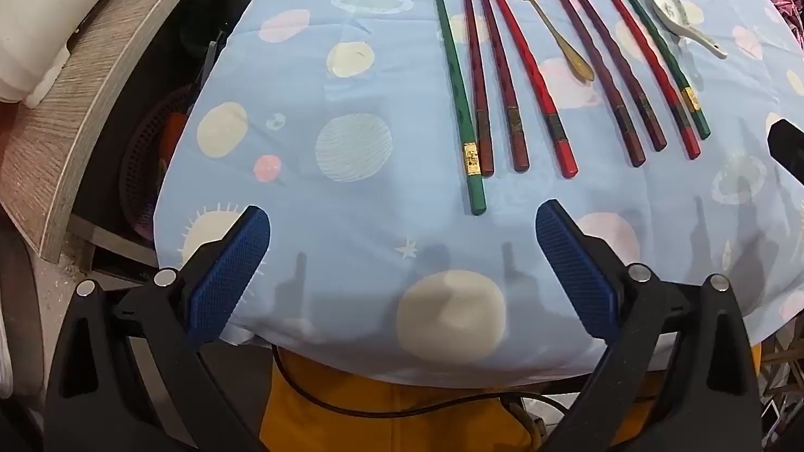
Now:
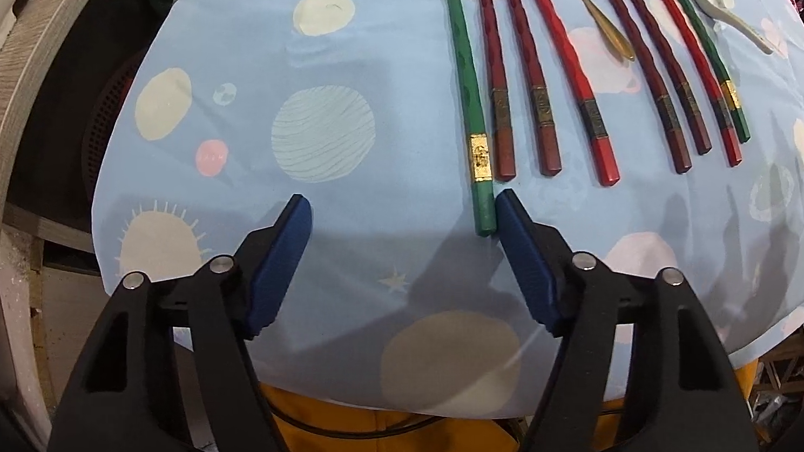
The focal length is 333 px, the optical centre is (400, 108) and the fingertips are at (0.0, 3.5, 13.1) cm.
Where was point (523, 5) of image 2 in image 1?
[503, 45]
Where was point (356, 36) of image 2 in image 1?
[376, 76]
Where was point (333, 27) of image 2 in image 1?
[359, 70]
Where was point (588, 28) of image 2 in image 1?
[557, 58]
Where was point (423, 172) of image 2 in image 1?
[428, 170]
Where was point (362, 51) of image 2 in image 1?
[381, 87]
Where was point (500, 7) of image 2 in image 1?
[485, 48]
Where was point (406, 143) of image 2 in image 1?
[415, 151]
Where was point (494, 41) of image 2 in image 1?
[479, 75]
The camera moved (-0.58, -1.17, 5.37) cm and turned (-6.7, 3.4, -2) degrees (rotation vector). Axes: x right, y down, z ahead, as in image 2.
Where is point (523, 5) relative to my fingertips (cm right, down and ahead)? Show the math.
Same point in image 1: (503, 45)
Lens distortion: too large to triangulate
Estimated depth ~ 16.8 cm
Right of the camera ~ 6.8 cm
Down from the camera ~ -5.7 cm
Offset = (right, down, depth) - fingertips = (6.8, -5.7, 16.8) - (0.0, 3.5, 13.1) = (6.8, -9.2, 3.7) cm
Between the fingers? no
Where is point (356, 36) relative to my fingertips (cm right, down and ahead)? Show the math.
Same point in image 1: (376, 76)
Lens distortion: small
Without the rotation = (376, 76) rotated by (6.7, -3.4, 2) degrees = (357, 35)
Parallax in x = 357 - 356 = 1 px, too small to triangulate
Estimated depth ~ 16.4 cm
Right of the camera = (x - centre x) * depth / focal length = (356 - 400) * 16.4 / 333 = -2.2 cm
Down from the camera = (y - centre y) * depth / focal length = (36 - 108) * 16.4 / 333 = -3.5 cm
Offset = (right, down, depth) - fingertips = (-2.2, -3.5, 16.4) - (0.0, 3.5, 13.1) = (-2.2, -7.0, 3.3) cm
Between the fingers? no
